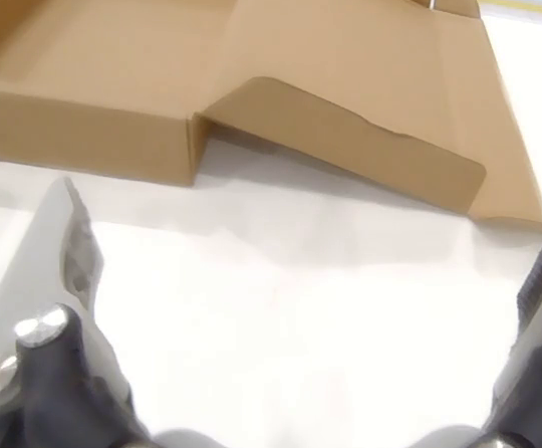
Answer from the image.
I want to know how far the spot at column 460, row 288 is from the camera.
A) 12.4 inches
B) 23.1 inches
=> A)
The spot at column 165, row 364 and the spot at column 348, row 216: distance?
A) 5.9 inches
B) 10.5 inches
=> A)
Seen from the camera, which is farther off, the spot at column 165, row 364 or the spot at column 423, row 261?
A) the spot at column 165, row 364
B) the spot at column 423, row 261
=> B)
